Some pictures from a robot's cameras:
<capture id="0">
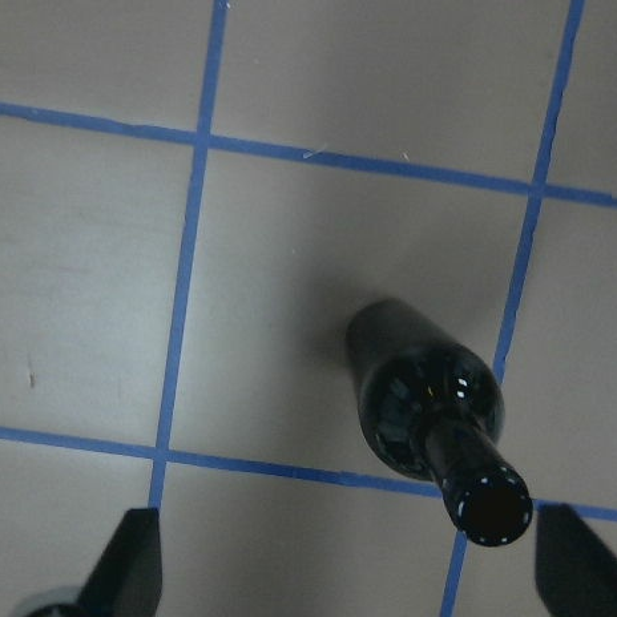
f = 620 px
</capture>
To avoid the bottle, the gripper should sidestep left.
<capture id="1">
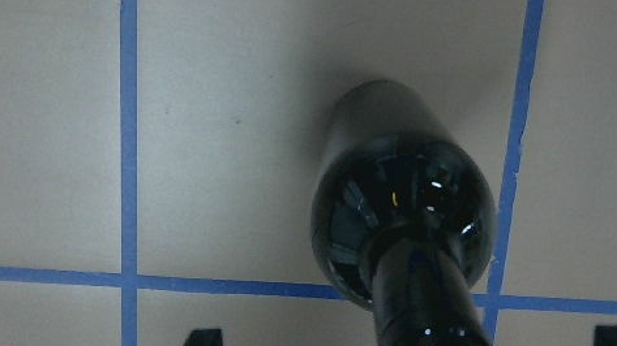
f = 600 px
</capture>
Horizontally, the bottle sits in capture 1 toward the right.
